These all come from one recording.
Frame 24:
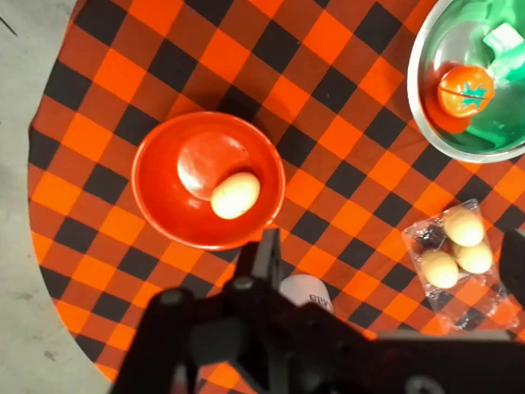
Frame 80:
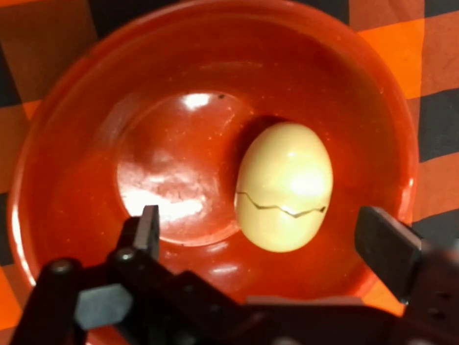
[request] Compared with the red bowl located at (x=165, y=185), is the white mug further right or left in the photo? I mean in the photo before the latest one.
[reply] right
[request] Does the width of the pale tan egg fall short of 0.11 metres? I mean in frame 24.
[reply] Yes
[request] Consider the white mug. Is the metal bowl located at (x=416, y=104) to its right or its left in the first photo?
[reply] right
